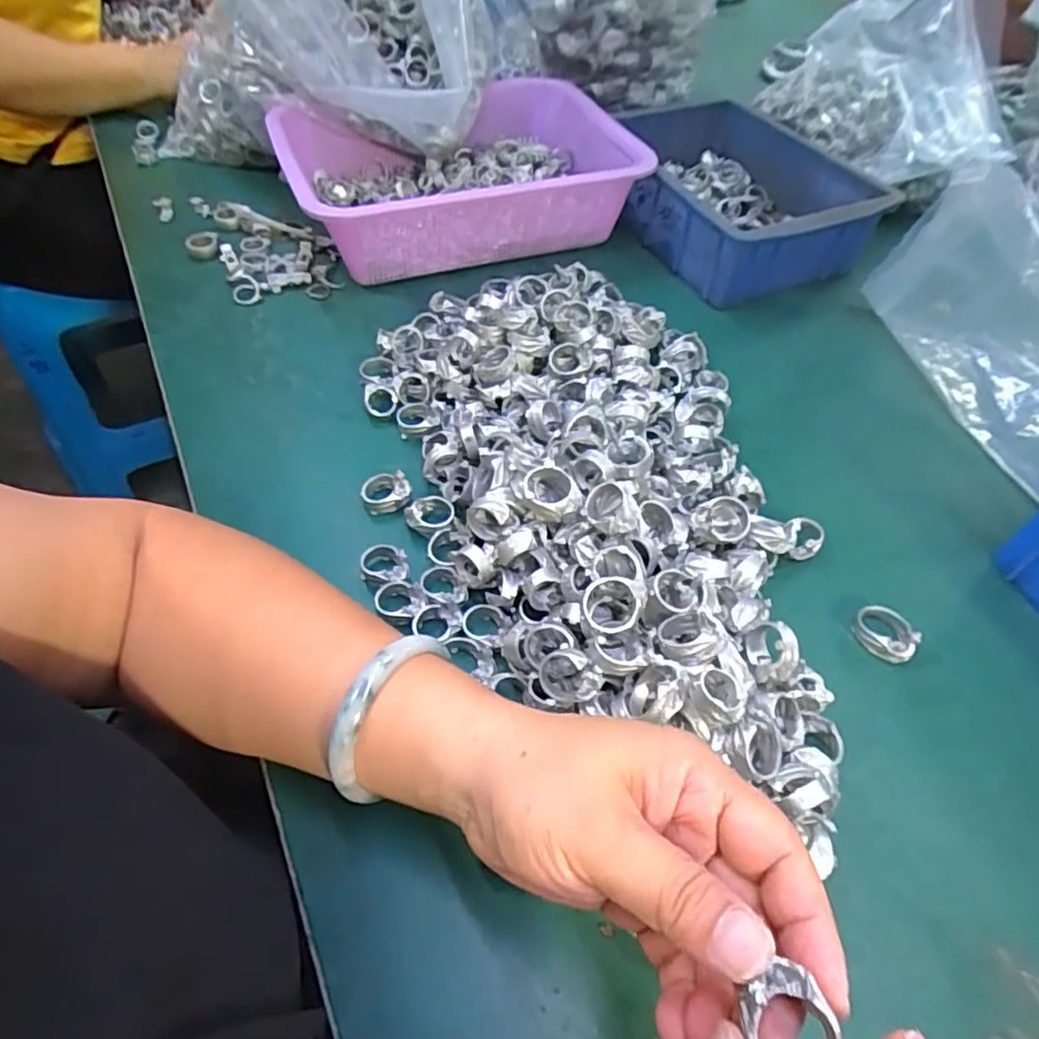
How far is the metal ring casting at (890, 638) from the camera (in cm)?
35.0
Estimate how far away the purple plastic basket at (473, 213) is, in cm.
59.1
